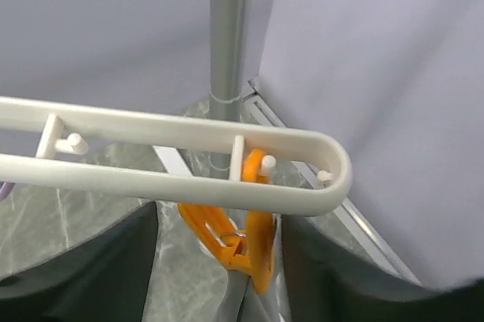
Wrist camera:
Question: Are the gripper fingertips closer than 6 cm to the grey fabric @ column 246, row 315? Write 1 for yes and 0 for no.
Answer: 1

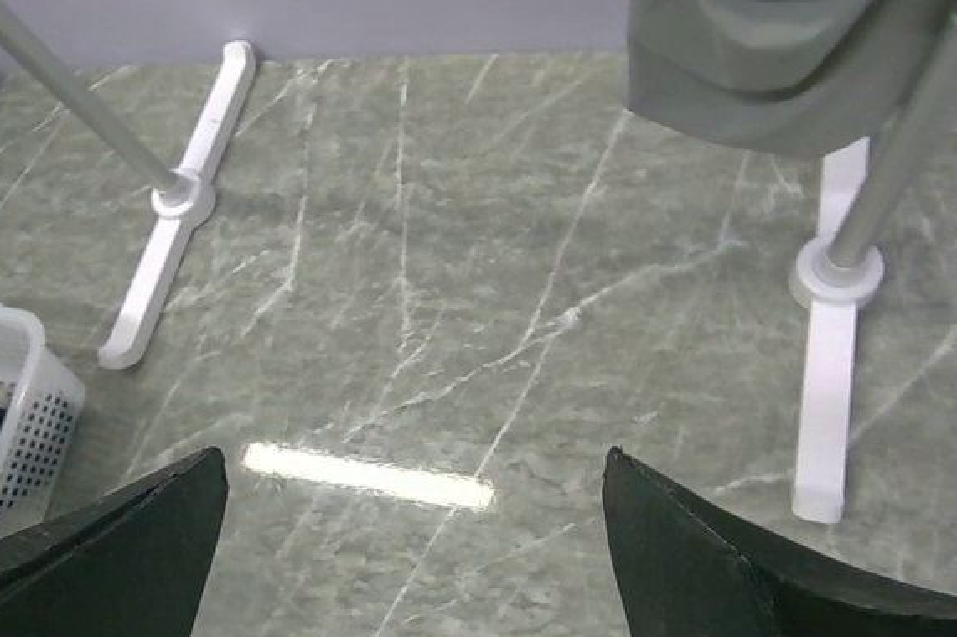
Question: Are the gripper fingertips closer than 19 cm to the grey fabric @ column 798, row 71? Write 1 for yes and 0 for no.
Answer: 0

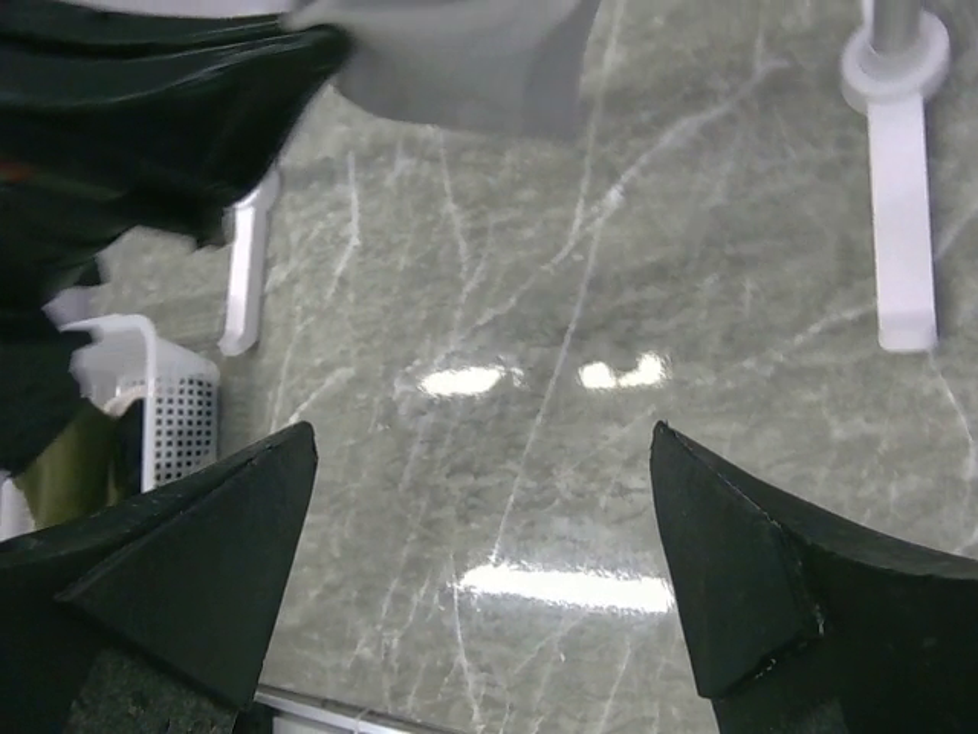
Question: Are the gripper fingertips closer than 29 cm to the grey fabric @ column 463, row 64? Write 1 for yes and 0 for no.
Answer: 1

